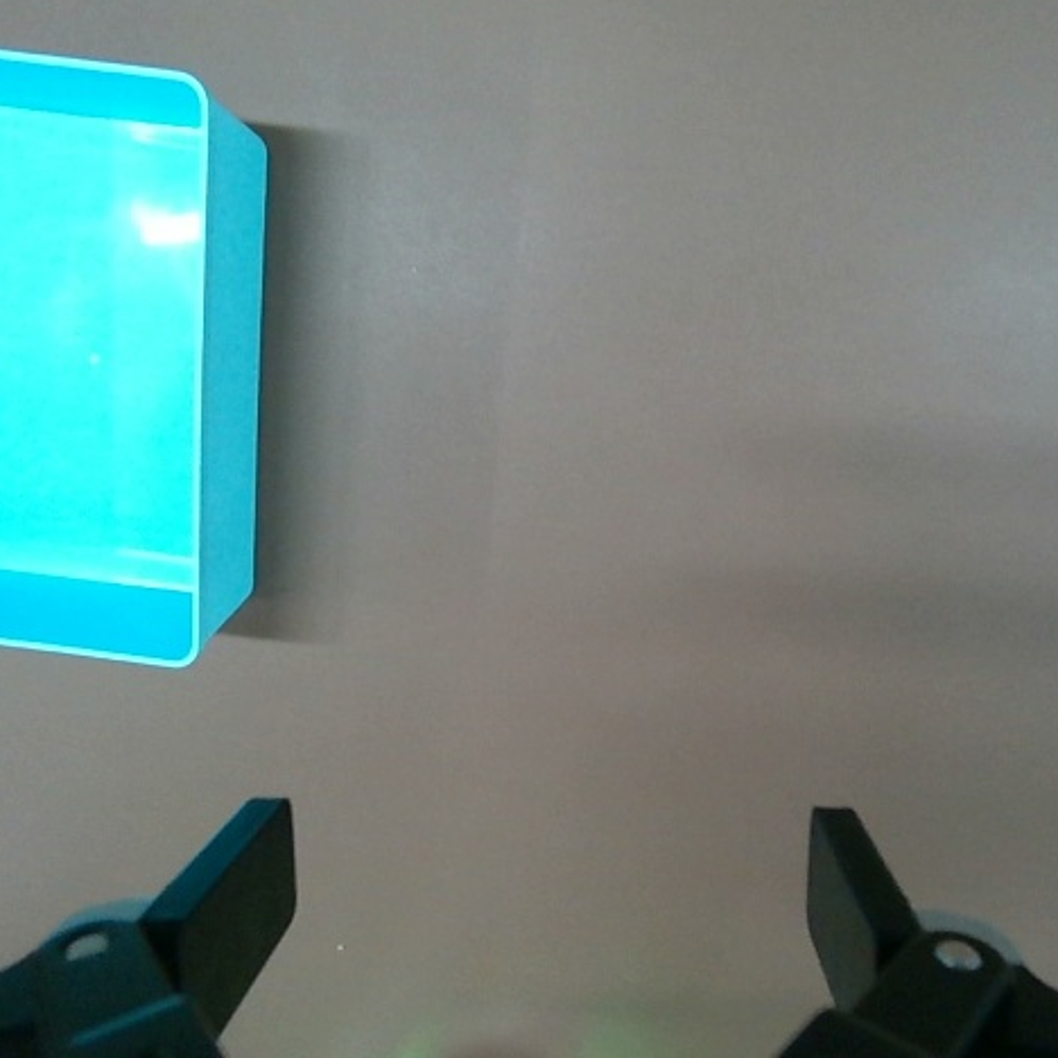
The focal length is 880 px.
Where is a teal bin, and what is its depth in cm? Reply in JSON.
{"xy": [71, 204], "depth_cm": 55.5}
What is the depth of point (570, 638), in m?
0.61
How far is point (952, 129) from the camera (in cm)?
53.3
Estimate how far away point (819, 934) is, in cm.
14.2
